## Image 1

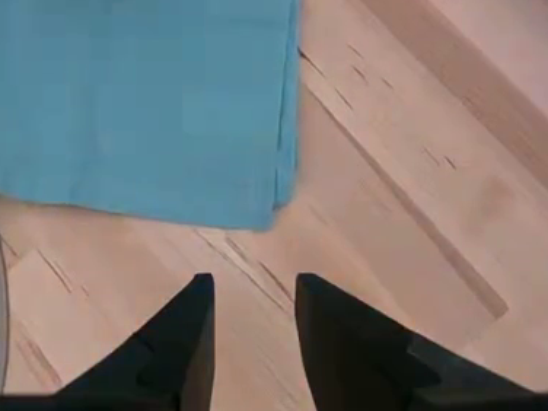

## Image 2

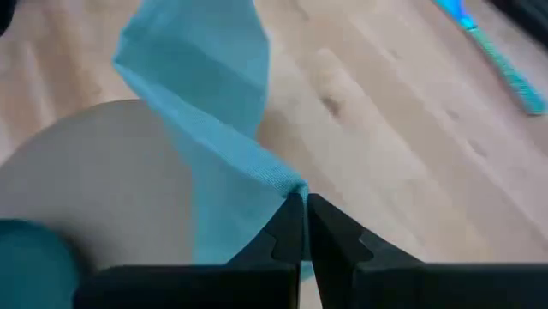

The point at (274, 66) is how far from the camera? 33.6 cm
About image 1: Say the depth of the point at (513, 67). 29.1 cm
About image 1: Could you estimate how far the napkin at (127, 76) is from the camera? 28.4 cm
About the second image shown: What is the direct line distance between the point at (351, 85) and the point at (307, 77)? 5.2 cm
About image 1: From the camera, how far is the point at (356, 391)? 7.5 cm
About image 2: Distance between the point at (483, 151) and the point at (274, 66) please 24.1 cm
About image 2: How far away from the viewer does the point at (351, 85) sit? 31.5 cm
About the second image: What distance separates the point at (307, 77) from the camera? 32.5 cm
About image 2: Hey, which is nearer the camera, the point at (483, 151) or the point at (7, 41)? the point at (483, 151)
